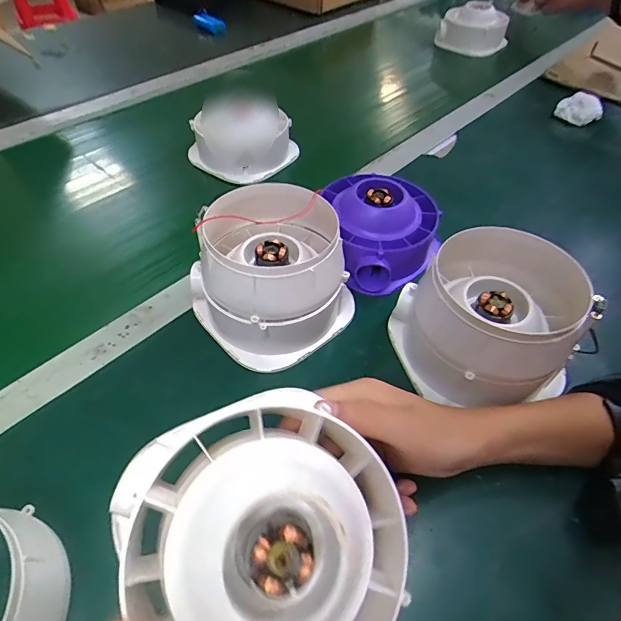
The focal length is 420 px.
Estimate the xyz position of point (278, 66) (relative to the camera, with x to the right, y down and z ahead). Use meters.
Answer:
(-0.087, -0.666, 1.141)

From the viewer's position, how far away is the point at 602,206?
20.66 inches

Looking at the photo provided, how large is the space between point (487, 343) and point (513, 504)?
0.118m

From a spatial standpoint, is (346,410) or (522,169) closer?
(346,410)

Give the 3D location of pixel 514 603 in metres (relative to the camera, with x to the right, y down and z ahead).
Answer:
(0.130, 0.186, 0.265)

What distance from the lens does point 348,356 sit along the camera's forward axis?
14.97 inches

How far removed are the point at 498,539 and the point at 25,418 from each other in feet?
1.207

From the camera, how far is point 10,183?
0.651m

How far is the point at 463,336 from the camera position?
0.990 feet

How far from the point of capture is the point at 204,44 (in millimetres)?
880

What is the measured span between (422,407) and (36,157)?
2.290 ft

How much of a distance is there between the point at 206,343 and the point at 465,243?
9.90 inches

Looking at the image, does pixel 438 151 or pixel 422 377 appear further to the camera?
pixel 438 151

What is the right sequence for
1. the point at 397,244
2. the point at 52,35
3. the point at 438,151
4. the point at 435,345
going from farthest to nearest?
the point at 52,35
the point at 438,151
the point at 397,244
the point at 435,345

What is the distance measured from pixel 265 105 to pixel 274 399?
1.452ft

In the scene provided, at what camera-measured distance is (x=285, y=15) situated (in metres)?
0.949

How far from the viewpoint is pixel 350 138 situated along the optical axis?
133.2 cm

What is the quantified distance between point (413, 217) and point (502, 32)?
0.683 meters

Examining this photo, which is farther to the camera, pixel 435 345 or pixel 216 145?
pixel 216 145

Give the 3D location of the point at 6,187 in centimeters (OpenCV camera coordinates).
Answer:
(-47.3, -19.2, 65.1)

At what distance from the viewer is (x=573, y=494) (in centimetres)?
30.1

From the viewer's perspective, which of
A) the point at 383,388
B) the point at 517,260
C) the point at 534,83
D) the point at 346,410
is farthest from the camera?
the point at 534,83

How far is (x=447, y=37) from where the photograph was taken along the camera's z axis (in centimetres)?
85.0
